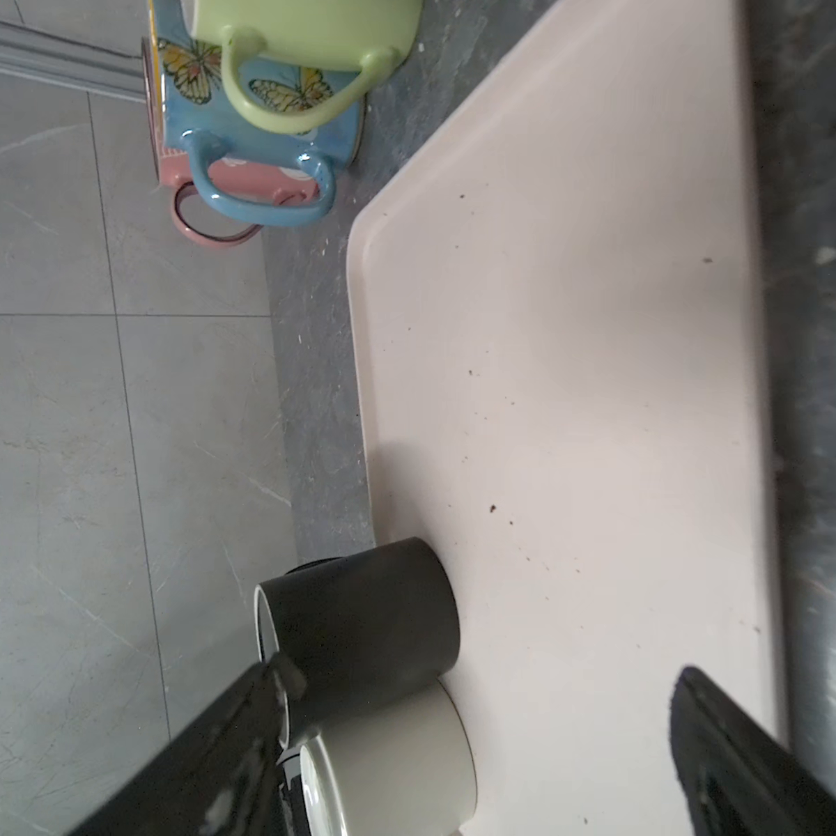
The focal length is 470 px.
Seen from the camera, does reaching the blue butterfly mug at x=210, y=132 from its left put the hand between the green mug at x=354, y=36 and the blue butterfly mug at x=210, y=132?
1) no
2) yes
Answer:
1
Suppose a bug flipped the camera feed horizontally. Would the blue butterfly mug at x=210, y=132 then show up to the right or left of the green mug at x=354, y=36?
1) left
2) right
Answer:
2
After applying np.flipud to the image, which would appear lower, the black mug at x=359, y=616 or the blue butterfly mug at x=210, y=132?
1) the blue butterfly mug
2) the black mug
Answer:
1
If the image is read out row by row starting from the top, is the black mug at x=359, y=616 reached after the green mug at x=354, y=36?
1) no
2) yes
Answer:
2
